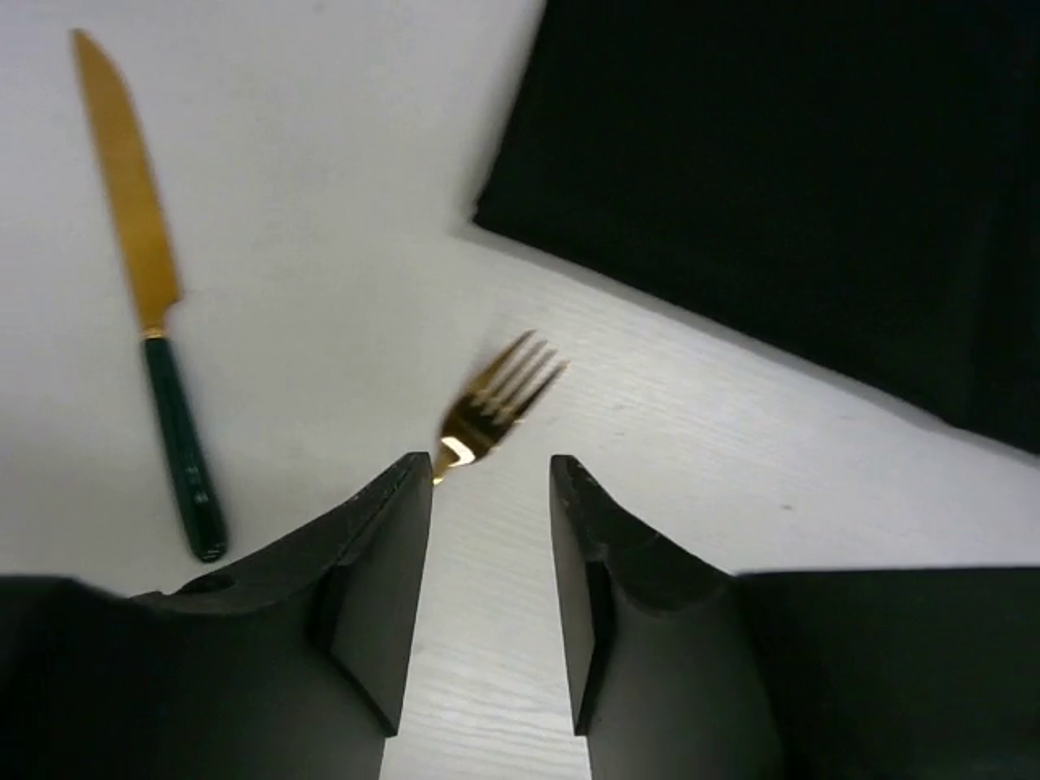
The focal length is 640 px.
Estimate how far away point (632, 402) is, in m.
0.262
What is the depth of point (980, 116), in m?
0.291
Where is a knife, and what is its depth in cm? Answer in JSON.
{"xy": [156, 309], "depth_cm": 22.5}
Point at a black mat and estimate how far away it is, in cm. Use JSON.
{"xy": [779, 181], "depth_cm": 26.9}
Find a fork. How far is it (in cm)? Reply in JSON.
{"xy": [494, 398], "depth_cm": 24.9}
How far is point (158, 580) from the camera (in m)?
0.222
